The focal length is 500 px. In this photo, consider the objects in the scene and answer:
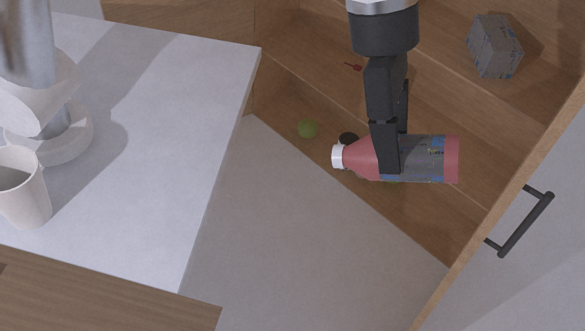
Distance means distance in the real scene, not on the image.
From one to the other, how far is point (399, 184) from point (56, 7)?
5.077 feet

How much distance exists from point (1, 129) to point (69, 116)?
12.9 centimetres

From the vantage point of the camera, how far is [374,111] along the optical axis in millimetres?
509

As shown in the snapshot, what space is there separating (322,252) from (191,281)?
1.230 feet

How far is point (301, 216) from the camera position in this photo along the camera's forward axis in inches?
59.86

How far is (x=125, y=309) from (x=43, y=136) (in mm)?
298

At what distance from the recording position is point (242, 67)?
3.100 feet

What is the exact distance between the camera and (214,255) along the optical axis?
1416 millimetres

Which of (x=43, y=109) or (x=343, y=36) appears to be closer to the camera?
(x=43, y=109)

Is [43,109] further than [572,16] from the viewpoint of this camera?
No

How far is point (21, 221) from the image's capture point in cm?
67.5

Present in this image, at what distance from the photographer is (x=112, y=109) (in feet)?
2.798

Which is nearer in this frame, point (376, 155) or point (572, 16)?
point (376, 155)

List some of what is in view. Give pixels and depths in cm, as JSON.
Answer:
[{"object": "bottle", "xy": [414, 156], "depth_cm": 57.1}, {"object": "cup", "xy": [26, 197], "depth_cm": 64.0}]

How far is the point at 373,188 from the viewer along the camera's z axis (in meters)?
1.599

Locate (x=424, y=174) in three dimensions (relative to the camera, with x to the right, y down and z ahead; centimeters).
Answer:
(15.0, 1.1, 57.4)

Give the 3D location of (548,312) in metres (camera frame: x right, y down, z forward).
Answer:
(0.703, 0.405, 1.386)

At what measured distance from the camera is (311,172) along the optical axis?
1.627 m
